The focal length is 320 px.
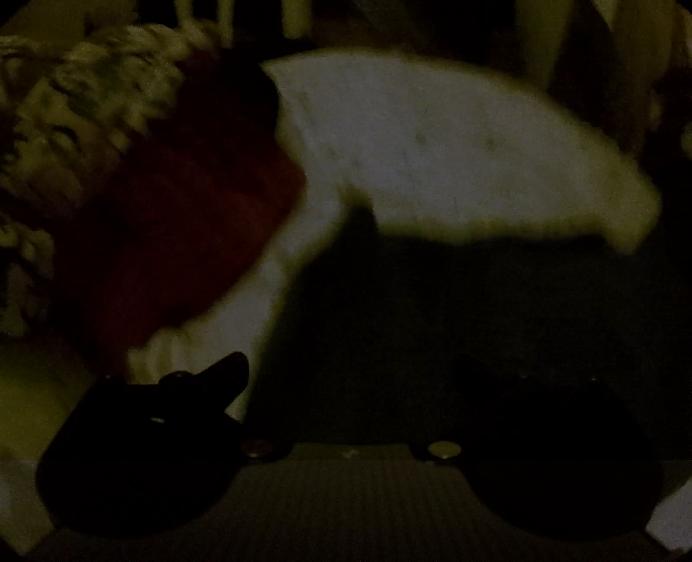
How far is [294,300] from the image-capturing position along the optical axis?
23.5cm

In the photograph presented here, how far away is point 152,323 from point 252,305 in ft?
0.266

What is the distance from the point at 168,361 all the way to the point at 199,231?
0.105 m

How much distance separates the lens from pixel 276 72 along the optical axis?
1.688 ft

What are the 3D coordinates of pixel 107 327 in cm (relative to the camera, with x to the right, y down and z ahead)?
(-18.2, 3.6, 18.2)

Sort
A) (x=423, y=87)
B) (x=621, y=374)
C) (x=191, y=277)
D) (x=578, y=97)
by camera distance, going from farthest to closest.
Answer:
1. (x=578, y=97)
2. (x=423, y=87)
3. (x=191, y=277)
4. (x=621, y=374)

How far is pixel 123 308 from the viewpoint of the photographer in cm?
19.0

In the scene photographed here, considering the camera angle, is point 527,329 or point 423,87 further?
point 423,87

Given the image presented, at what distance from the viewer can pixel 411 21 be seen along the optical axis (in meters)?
1.078

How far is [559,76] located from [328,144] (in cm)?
173.1

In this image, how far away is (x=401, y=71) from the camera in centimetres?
50.3

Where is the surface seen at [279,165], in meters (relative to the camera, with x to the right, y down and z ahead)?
(-0.081, -0.120, 0.323)

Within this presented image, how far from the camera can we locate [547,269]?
0.727 feet

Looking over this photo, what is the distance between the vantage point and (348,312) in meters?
0.223

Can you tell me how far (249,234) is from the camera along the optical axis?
27.2 centimetres

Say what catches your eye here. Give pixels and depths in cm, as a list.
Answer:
- white garment (453, 147): 35.1 cm

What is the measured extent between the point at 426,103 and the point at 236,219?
1.117 ft

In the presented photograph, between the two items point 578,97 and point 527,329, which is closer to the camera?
point 527,329
